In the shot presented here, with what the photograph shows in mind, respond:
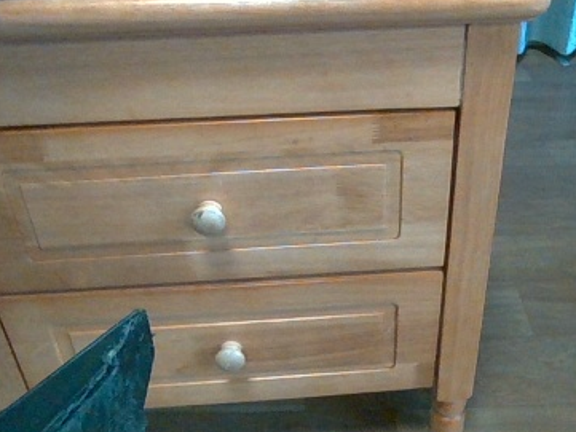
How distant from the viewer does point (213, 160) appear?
1.539 feet

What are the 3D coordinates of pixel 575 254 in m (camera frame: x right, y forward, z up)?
(0.445, 0.950, -0.060)

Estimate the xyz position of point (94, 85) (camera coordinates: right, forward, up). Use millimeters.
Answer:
(-128, 434, 88)

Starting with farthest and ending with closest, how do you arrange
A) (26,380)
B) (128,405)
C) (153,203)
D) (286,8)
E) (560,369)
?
(560,369), (26,380), (153,203), (286,8), (128,405)

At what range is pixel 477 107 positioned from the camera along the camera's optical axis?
44.5cm

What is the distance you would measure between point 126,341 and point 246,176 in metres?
0.38

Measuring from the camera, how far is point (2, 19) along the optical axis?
39.7 cm

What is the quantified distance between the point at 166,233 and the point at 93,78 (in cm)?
13.3

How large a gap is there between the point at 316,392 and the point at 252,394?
0.06m

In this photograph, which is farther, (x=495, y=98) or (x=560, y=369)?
(x=560, y=369)

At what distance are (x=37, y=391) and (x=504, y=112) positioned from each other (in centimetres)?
42.1

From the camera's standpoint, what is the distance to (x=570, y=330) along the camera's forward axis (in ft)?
2.68

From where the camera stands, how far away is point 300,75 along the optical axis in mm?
430

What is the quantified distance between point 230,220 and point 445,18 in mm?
221

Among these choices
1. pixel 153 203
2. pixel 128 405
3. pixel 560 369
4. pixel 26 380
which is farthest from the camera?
pixel 560 369

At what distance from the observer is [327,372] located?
1.981ft

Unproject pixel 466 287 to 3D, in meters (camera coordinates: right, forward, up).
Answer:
(0.155, 0.544, -0.062)

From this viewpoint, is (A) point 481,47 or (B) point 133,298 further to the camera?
(B) point 133,298

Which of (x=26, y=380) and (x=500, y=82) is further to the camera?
(x=26, y=380)

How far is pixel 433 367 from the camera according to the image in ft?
1.99

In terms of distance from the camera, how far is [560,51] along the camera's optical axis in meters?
1.72

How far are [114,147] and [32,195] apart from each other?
0.07 metres

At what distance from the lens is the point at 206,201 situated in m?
0.49
